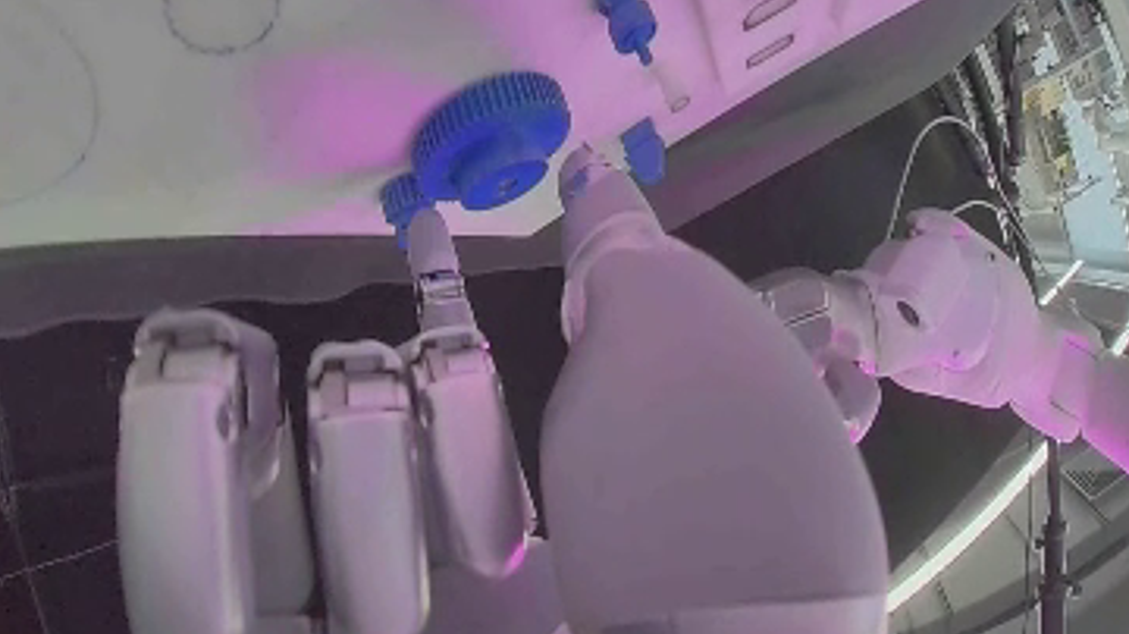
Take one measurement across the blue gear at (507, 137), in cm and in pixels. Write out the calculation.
True span ≈ 5.8 cm
Edges: (416, 168), (570, 117)
Span in the image = √((570 - 416)² + (168 - 117)²) = 162 px
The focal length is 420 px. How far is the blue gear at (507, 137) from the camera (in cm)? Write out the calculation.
Distance = focal length × true span / span in the image = 420 × 5.8 / 162 = 15.0 cm
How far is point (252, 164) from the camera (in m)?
0.11
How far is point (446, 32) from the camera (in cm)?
10.5
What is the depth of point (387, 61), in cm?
10.4
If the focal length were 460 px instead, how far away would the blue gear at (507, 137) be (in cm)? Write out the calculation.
Distance = focal length × true span / span in the image = 460 × 5.8 / 162 = 16.5 cm
